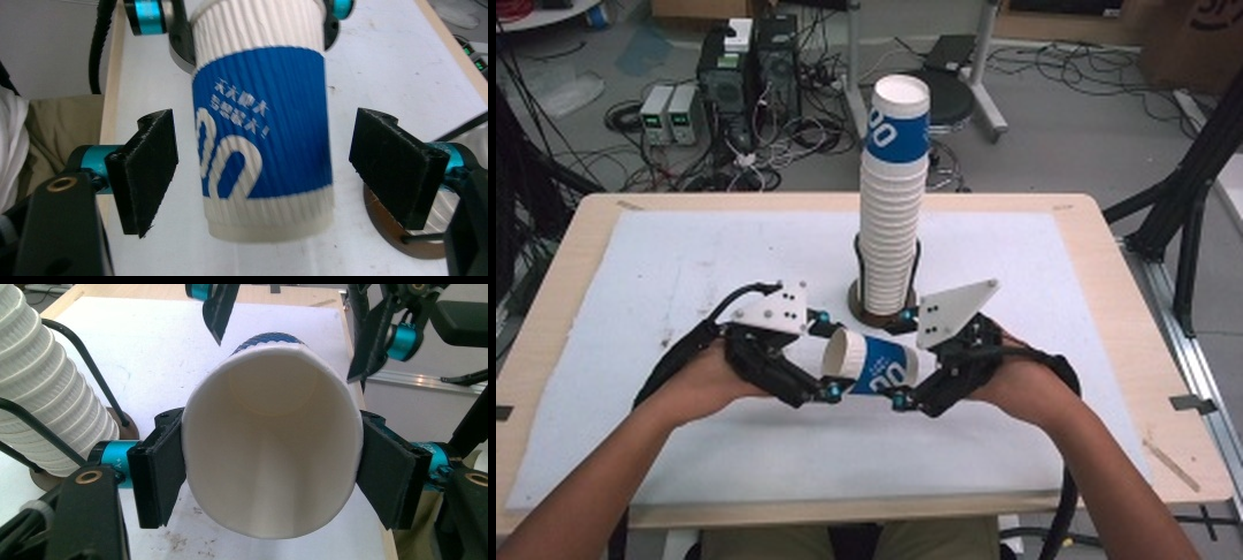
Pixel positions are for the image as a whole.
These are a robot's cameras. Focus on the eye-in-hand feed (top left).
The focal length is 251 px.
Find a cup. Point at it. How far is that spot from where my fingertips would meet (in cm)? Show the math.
Where the fingertips would meet: pixel (264, 152), depth: about 11.2 cm
Cup: pixel (259, 143), depth: about 8.6 cm
Forward = object depth - fingertip depth = 8.6 - 11.2 = -2.6 cm
Right of the fingertips: about -0.4 cm
Down from the fingertips: about -0.5 cm
Distance = sqrt(forward^2 + right^2 + down^2) = sqrt((-2.6)^2 + (-0.4)^2 + (-0.5)^2) = 2.7 cm
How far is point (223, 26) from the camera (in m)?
0.087
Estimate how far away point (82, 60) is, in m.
1.024
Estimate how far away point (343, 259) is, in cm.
22.7
